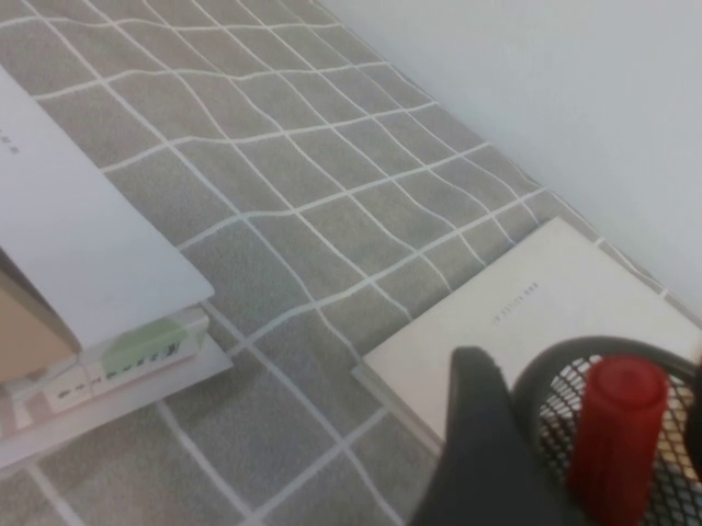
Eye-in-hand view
Query: What is the depth value of the spot at pixel <523, 149>?
Result: 43.5 cm
Query: Between the spot at pixel <217, 122> and the spot at pixel <280, 72>, what's closest to the camera?
Result: the spot at pixel <217, 122>
Query: Report the depth value at the spot at pixel <664, 191>.
Result: 38.9 cm
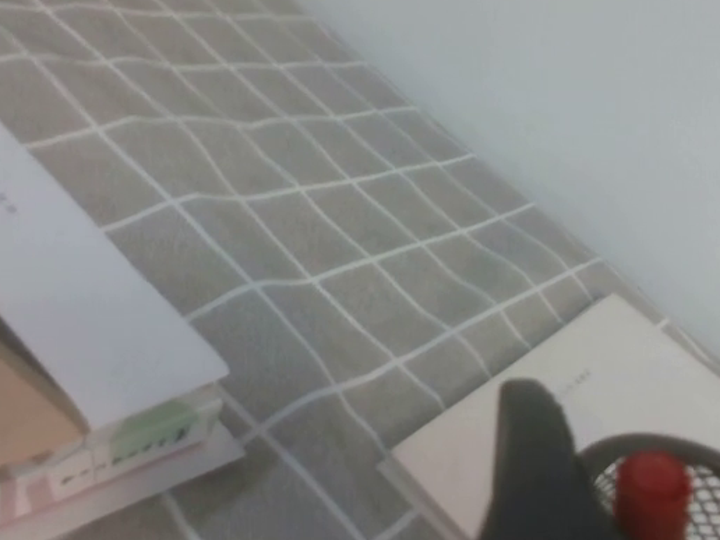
Query: What is the depth value of the spot at pixel <609, 314>?
Result: 40.4 cm
Query: Between the spot at pixel <249, 427> and the spot at pixel <540, 123>, what's closest to the camera?
Result: the spot at pixel <249, 427>
Query: Report the depth value at the spot at pixel <242, 67>.
Result: 43.3 cm
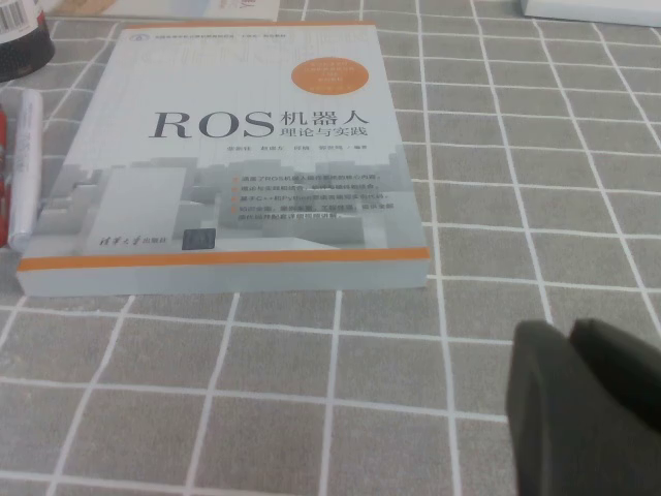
Query: What is the depth value of the spot at pixel <233, 72>?
Result: 41.9 cm
Query: Between the spot at pixel <284, 229> and the spot at pixel <658, 68>, what's closest to the camera?
Result: the spot at pixel <284, 229>
Query: Report the depth value at the spot at pixel <431, 243>.
Result: 32.3 cm
